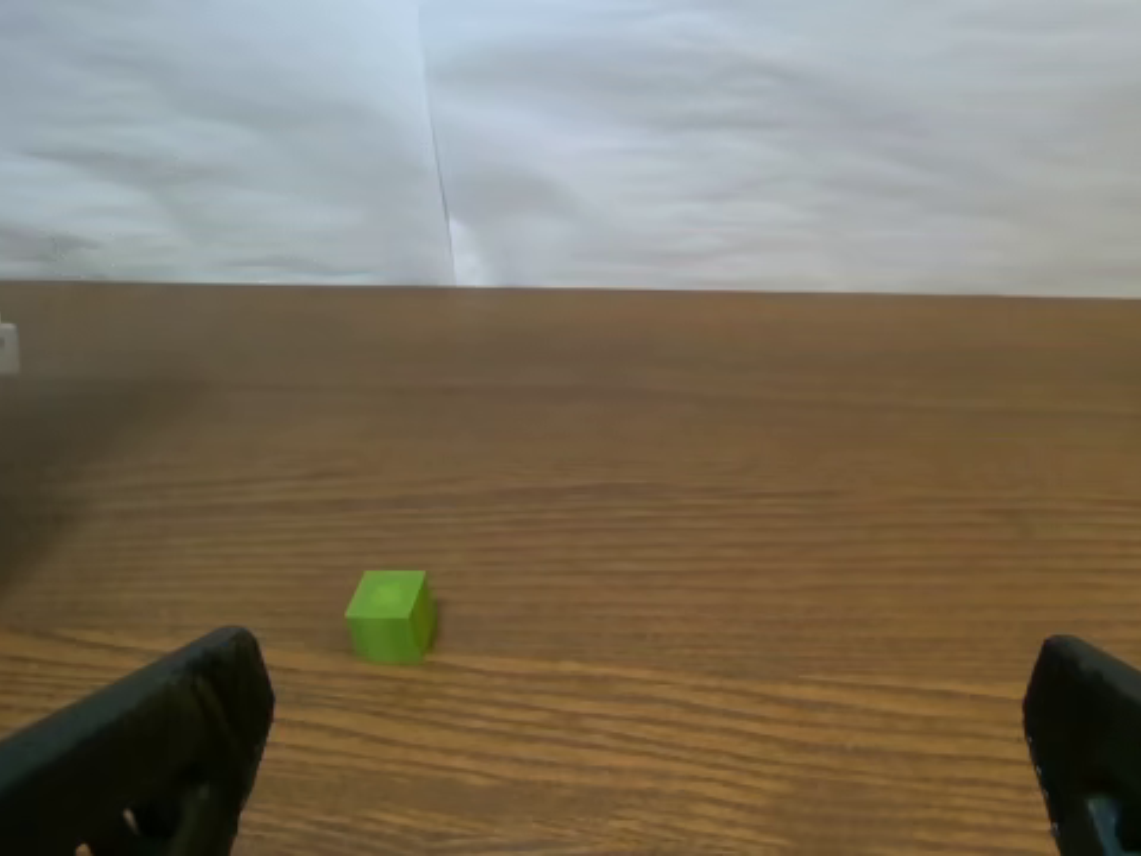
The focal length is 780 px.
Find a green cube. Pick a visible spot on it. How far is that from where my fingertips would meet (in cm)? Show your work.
Where the fingertips would meet: at (645, 675), depth ≈ 9.9 cm
Green cube: at (391, 614), depth ≈ 30.5 cm
Forward = object depth − fingertip depth = 30.5 − 9.9 = 20.6 cm
Right of the fingertips ≈ -9.9 cm
Down from the fingertips ≈ 4.0 cm
Total distance = √(forward² + right² + down²) = √(20.6² + (-9.9)² + 4.0²) = 23.2 cm
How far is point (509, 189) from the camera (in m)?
0.614
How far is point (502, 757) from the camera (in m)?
0.279
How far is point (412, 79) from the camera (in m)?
0.576
